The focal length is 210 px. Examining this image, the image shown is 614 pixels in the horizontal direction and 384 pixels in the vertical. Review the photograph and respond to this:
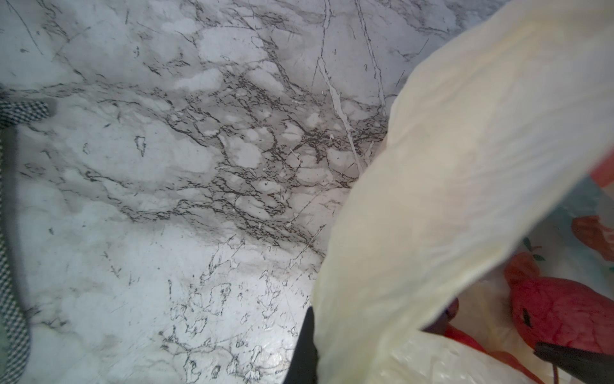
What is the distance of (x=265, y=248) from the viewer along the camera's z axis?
0.591ft

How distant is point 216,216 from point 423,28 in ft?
0.896

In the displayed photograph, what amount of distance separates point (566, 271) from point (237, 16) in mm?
409

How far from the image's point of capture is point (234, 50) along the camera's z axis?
0.623ft

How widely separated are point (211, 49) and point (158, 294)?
19.3 cm

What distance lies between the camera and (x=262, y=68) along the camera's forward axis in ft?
0.633

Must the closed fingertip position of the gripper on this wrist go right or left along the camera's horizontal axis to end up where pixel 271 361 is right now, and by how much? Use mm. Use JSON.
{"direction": "left", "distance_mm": 35}

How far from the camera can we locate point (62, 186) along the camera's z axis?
0.520ft

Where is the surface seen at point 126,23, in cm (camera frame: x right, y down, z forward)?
(-15.3, -13.2, 17.6)

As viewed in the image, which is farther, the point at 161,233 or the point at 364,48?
the point at 364,48

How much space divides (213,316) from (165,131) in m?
0.144

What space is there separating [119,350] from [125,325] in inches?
0.63

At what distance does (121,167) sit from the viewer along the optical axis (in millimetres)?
166

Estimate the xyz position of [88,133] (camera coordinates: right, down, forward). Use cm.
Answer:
(-17.3, -4.5, 16.4)

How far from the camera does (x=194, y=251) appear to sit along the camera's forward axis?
0.171m

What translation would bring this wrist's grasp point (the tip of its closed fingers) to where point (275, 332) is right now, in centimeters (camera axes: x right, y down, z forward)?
(-3.2, 5.4, 8.1)

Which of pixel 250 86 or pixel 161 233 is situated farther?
pixel 250 86

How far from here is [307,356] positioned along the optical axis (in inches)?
2.60

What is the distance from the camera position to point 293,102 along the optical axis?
0.641ft

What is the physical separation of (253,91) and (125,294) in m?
0.181

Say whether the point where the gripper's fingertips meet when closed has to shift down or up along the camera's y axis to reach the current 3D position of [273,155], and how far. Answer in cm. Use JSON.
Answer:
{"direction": "up", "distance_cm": 8.3}

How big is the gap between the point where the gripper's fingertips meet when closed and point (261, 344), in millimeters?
109

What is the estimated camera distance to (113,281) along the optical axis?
0.159 m

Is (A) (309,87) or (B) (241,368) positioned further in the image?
(A) (309,87)

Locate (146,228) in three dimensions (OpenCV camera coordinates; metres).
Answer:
(-0.130, 0.024, 0.166)
